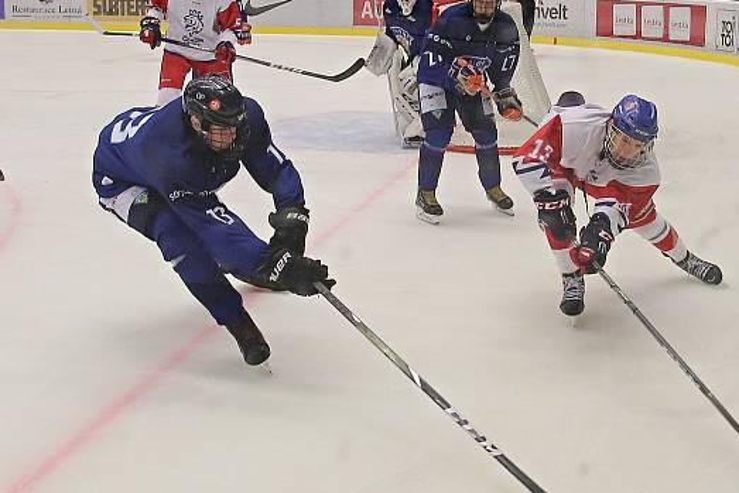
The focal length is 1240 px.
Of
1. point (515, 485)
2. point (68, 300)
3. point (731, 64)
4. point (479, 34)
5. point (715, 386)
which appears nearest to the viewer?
point (515, 485)

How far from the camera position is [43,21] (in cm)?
1737

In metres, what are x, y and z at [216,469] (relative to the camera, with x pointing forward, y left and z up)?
(3.38, 0.41, -0.60)

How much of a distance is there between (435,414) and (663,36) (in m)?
11.2

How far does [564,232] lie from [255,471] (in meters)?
1.58

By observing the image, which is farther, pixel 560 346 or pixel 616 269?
pixel 616 269

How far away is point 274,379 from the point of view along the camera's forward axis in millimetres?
4052

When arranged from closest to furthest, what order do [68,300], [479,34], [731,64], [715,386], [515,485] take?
[515,485]
[715,386]
[68,300]
[479,34]
[731,64]

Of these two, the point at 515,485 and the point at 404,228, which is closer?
the point at 515,485

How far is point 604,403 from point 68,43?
498 inches

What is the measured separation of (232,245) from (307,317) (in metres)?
1.02

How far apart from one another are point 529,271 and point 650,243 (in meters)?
0.58

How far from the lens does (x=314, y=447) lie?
3538 millimetres

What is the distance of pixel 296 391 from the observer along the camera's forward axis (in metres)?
3.95

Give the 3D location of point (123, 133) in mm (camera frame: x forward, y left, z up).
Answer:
(4025, 805, 370)

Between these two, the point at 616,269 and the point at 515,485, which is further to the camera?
the point at 616,269

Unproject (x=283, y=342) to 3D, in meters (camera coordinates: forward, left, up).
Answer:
(4.39, 0.30, -0.34)

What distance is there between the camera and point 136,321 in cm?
463

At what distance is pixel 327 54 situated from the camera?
14.1 metres

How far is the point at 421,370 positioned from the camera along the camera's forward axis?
416 centimetres

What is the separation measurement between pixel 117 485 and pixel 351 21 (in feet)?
44.9

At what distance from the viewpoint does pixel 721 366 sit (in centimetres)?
423

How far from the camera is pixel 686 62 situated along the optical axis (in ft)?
43.6
